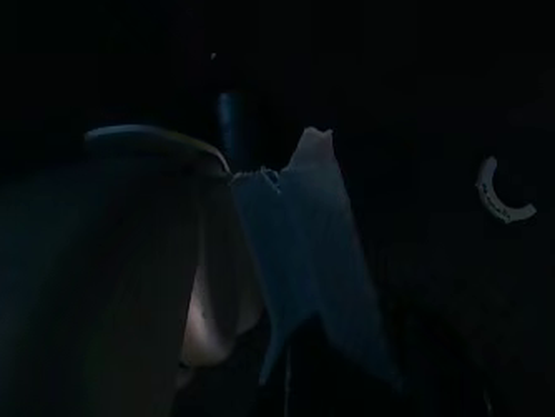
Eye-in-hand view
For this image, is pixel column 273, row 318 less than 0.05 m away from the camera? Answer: No.
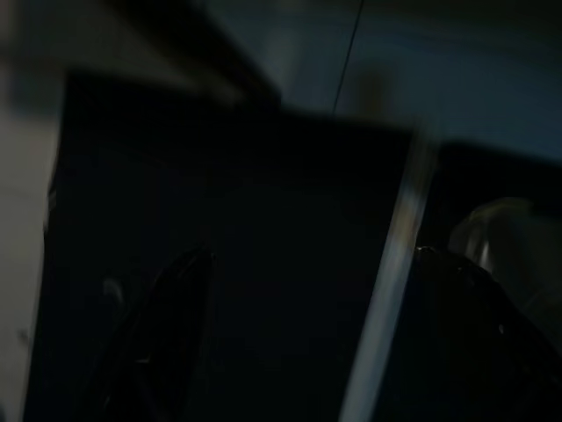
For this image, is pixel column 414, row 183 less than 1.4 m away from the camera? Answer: Yes.
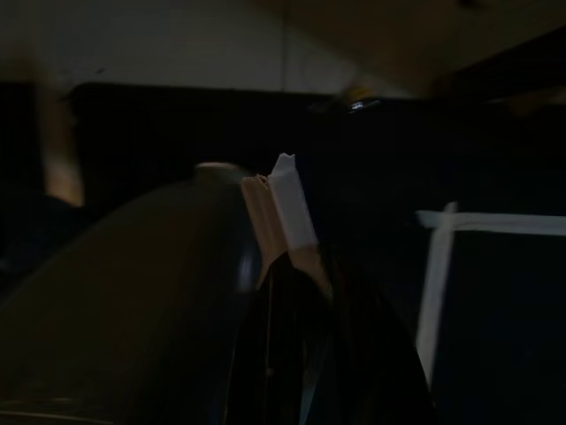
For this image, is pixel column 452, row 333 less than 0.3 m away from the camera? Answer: No.
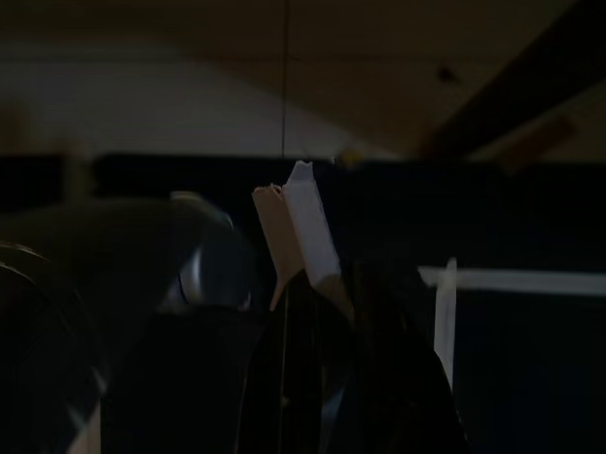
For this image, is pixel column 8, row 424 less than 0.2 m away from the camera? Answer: Yes.
